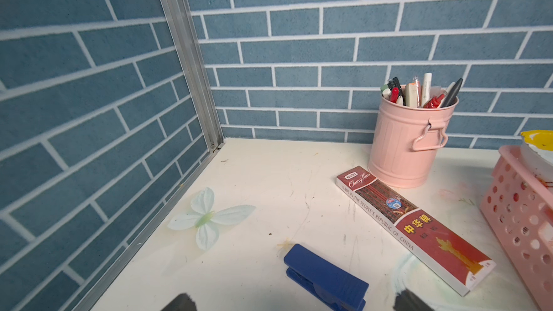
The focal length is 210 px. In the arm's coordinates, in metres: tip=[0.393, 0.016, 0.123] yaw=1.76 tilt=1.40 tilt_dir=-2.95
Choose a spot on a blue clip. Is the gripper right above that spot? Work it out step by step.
Blue clip: pixel (335, 286)
Going straight down, the gripper lands: below the image
Error right in the image ~ 0.035 m
Error up in the image ~ 0.049 m
Image right, in the arm's axes = (cos(yaw), sin(yaw)) = (cos(1.76), sin(1.76)) = (-0.188, 0.982)
Image up, in the arm's axes = (-sin(yaw), cos(yaw)) = (-0.982, -0.188)
Move = error right * image right + error up * image up = 0.035 * (-0.188, 0.982) + 0.049 * (-0.982, -0.188) = (-0.055, 0.025) m
Target = tip + move = (0.393, 0.016) + (-0.055, 0.025) = (0.338, 0.041) m
Distance to move = sqrt((-0.055)**2 + 0.025**2) = 0.060 m
Lined up (within 0.02 m)? 0.060 >= 0.02, so no
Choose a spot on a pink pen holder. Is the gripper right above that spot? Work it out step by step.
Pink pen holder: pixel (410, 135)
Going straight down, the gripper lands: below the image
Error right in the image ~ 0.152 m
Error up in the image ~ 0.201 m
Image right, in the arm's axes = (cos(yaw), sin(yaw)) = (cos(1.76), sin(1.76)) = (-0.188, 0.982)
Image up, in the arm's axes = (-sin(yaw), cos(yaw)) = (-0.982, -0.188)
Move = error right * image right + error up * image up = 0.152 * (-0.188, 0.982) + 0.201 * (-0.982, -0.188) = (-0.226, 0.111) m
Target = tip + move = (0.393, 0.016) + (-0.226, 0.111) = (0.167, 0.127) m
Distance to move = sqrt((-0.226)**2 + 0.111**2) = 0.252 m
Lined up (within 0.02 m)? 0.252 >= 0.02, so no
